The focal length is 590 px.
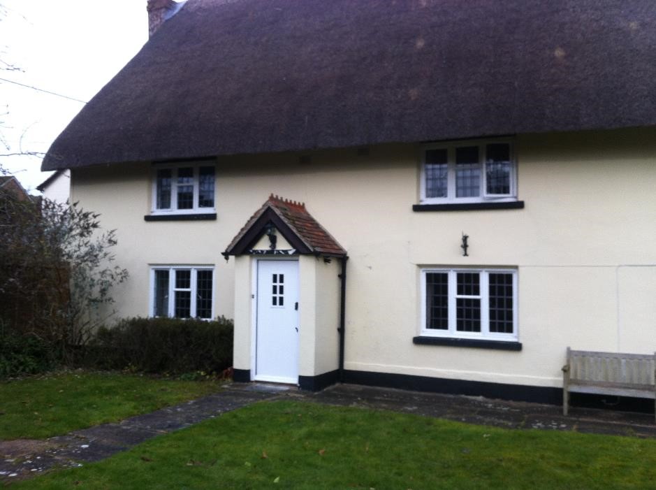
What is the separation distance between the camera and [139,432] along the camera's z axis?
7.94 metres

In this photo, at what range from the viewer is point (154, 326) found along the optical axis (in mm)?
12422

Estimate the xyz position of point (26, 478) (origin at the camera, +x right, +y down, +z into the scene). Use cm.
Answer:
(-316, 245, 616)

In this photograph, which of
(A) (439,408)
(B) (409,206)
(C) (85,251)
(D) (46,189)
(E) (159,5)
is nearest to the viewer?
(A) (439,408)

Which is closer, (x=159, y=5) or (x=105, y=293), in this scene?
(x=105, y=293)

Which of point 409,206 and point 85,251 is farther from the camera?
point 85,251

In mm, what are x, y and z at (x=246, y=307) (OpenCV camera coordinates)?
(-1545, 1185, 11195)

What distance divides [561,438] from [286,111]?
7700 mm

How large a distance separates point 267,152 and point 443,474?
23.8ft

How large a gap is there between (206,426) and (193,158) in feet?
22.3

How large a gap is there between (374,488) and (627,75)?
7.69 metres

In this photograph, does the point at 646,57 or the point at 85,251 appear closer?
the point at 646,57

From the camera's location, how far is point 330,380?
11.3 meters

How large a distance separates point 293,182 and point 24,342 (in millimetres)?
6835

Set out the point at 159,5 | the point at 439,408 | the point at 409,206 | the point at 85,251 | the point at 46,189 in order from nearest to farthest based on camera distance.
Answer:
the point at 439,408 < the point at 409,206 < the point at 85,251 < the point at 159,5 < the point at 46,189

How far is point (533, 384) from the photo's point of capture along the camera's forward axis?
398 inches

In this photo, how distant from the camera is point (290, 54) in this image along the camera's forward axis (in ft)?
44.3

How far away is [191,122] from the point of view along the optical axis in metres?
12.7

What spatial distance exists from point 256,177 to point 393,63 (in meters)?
3.73

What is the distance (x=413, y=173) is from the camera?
11273 millimetres

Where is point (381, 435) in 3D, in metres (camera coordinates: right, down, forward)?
(0.70, 2.52, 7.78)

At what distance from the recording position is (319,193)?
1212 centimetres

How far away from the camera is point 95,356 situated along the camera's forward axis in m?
13.2
